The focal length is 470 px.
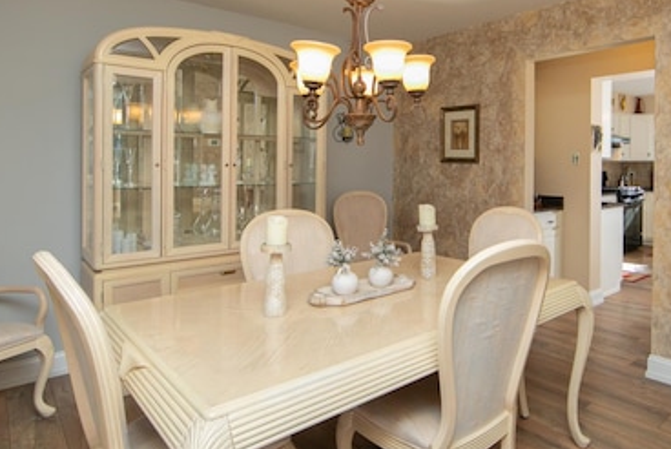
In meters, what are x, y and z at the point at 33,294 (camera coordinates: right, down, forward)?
(-1.66, 0.36, 3.15)

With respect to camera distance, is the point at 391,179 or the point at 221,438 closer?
the point at 221,438

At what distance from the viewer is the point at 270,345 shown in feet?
4.94

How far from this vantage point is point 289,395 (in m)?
1.23

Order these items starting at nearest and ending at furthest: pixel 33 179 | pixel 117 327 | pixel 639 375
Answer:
pixel 117 327
pixel 639 375
pixel 33 179

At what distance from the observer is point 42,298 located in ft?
9.57

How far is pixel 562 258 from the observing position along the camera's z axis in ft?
13.3

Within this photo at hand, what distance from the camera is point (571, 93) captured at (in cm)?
378

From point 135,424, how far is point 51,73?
2.27 meters

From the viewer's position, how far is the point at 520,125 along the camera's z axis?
10.7ft

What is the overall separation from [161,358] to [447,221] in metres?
2.88

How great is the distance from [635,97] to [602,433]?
250 inches

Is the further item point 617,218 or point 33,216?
point 617,218

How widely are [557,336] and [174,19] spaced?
3.50 metres

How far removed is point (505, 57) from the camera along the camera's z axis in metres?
3.28

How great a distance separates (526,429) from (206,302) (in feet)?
5.20

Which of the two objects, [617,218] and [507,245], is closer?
[507,245]

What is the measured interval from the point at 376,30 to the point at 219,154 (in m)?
1.61

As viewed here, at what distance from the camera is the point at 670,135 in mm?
2351

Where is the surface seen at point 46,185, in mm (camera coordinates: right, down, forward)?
(-1639, -266, 3147)

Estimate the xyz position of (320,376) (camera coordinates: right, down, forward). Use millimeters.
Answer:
(-21, 379, 1286)

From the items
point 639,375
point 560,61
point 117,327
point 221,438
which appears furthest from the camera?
point 560,61

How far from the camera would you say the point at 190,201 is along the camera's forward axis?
3.17 m
